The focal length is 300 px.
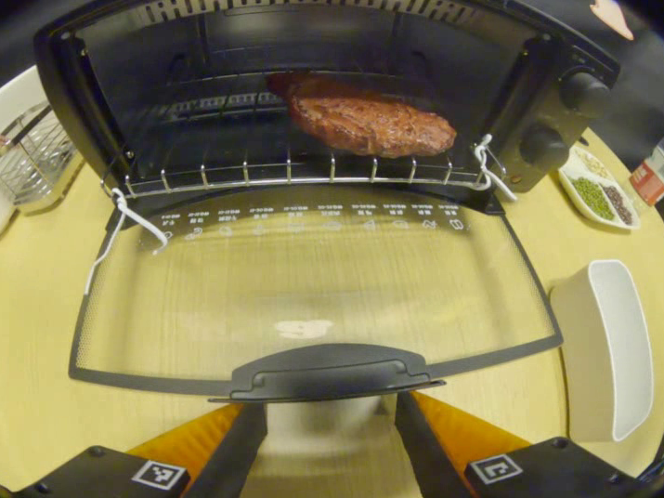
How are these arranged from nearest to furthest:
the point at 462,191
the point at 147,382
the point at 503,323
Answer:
the point at 147,382 → the point at 503,323 → the point at 462,191

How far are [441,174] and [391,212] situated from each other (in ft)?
0.161

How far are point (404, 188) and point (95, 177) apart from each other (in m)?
0.298

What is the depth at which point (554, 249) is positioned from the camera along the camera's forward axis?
216 millimetres

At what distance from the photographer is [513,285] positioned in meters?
0.189

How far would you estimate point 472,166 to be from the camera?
0.642 ft

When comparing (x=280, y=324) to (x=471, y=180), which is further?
(x=471, y=180)

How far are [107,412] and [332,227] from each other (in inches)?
8.25

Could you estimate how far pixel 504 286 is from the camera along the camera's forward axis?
18.8 cm

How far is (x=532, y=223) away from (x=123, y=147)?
1.109 ft

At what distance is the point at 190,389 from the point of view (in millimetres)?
135

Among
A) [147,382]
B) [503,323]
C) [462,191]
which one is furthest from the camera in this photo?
[462,191]

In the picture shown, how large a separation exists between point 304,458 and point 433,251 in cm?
17.0

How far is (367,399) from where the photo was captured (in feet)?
0.470

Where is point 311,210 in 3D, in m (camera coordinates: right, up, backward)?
(-0.014, 0.031, -0.208)

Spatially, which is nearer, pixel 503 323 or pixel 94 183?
pixel 503 323

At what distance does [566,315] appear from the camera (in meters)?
0.162

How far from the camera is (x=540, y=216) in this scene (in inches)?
9.27

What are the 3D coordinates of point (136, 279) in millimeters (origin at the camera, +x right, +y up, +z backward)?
(-133, -21, -170)

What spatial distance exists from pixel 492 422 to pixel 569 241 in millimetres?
210

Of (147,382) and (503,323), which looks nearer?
(147,382)

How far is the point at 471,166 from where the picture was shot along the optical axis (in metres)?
0.196

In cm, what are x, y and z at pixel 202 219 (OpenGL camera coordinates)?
(-9.2, 2.5, -19.8)
